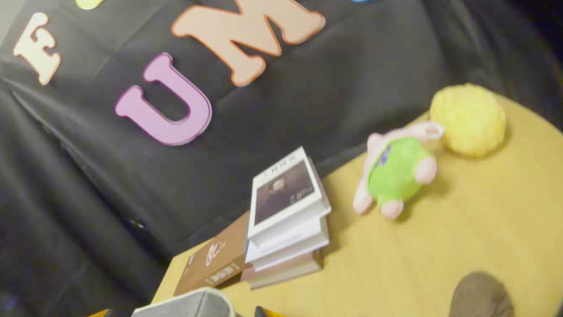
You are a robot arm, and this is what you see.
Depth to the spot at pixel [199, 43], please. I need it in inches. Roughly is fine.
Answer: 30 in.
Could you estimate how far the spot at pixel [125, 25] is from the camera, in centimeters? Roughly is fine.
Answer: 73 cm.
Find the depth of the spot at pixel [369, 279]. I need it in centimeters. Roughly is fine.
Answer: 41 cm.
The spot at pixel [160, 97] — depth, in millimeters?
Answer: 845 mm.
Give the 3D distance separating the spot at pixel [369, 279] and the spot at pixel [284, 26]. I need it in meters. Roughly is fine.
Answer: 0.72 m.
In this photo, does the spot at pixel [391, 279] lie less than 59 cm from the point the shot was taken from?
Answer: Yes.
